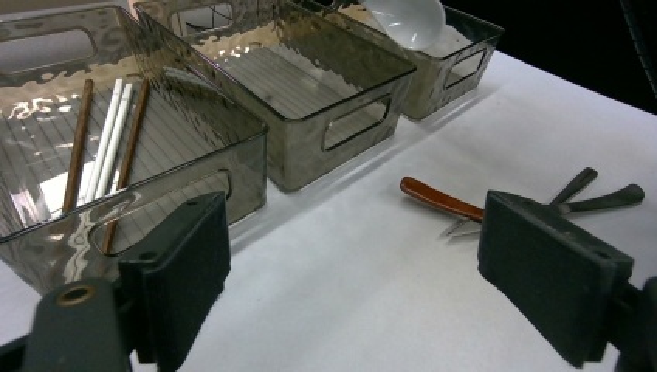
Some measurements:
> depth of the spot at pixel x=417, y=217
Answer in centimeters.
28.7 centimeters
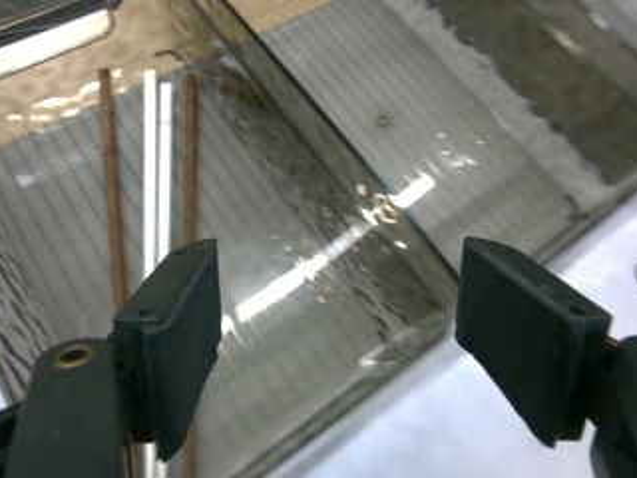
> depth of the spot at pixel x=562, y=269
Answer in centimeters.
28.0 centimeters
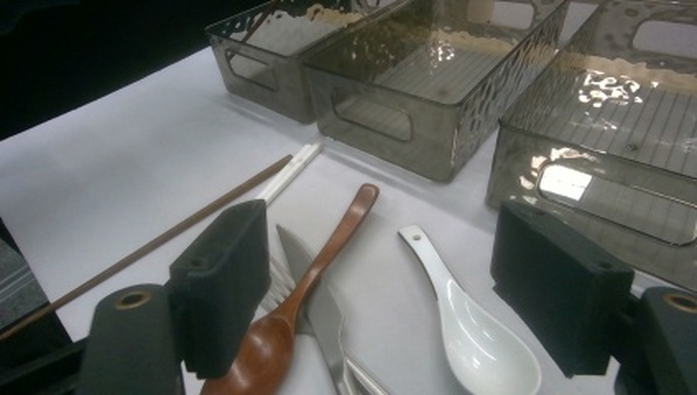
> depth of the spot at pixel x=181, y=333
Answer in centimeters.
6.7 centimeters
